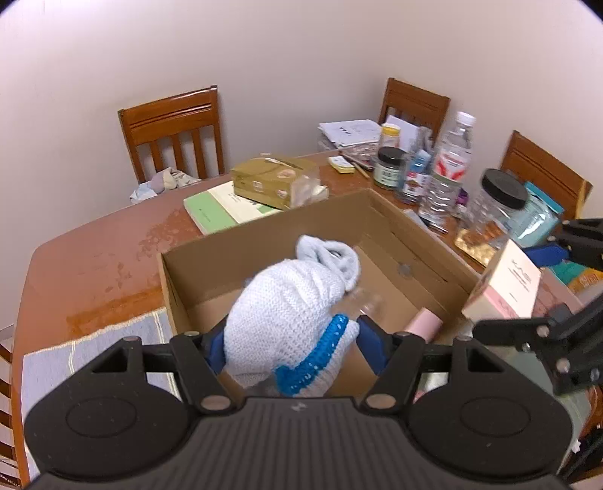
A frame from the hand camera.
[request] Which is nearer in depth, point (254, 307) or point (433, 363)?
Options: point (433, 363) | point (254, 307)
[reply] point (433, 363)
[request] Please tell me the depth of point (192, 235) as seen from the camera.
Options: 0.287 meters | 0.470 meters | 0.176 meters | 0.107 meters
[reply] 0.470 meters
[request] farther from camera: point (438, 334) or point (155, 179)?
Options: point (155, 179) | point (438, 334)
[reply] point (155, 179)
